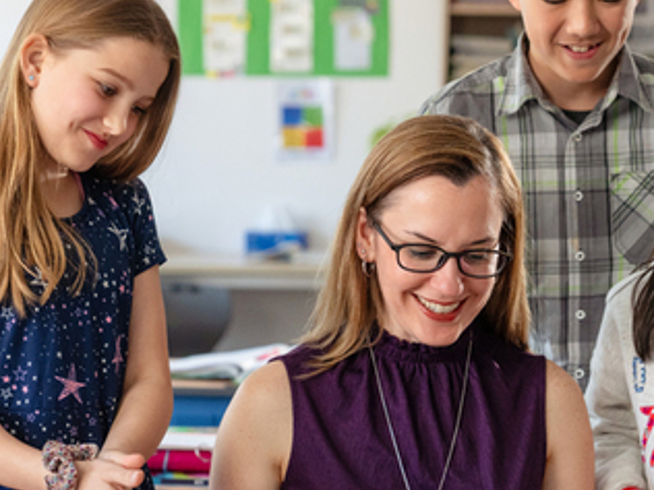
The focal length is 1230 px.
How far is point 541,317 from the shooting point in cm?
219

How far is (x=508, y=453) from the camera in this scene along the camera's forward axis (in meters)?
1.59

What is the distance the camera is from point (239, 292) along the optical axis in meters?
5.72

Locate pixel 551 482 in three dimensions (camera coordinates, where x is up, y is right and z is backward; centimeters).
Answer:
(-31, 29, -160)

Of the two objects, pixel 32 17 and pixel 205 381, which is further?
pixel 205 381

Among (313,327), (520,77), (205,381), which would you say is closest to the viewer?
(313,327)

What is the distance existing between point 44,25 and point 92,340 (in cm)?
39

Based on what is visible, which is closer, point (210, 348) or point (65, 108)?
point (65, 108)

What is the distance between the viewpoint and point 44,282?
1.49 m

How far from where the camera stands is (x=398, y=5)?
5702 mm

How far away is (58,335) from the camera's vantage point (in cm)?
150

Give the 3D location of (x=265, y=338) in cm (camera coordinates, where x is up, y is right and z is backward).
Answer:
(-43, -28, -571)

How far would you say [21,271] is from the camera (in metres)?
1.48

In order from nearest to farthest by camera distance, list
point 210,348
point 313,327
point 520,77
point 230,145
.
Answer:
point 313,327
point 520,77
point 210,348
point 230,145

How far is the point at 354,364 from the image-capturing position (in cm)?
166

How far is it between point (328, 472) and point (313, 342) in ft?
0.64

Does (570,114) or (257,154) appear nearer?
(570,114)

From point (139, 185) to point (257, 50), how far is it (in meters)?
4.13

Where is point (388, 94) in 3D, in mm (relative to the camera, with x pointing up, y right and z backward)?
(694, 277, -5751)

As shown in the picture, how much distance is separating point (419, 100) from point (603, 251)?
363cm

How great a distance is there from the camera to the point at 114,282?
1574 mm

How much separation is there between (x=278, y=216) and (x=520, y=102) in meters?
3.62

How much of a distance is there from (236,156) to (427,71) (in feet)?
3.13
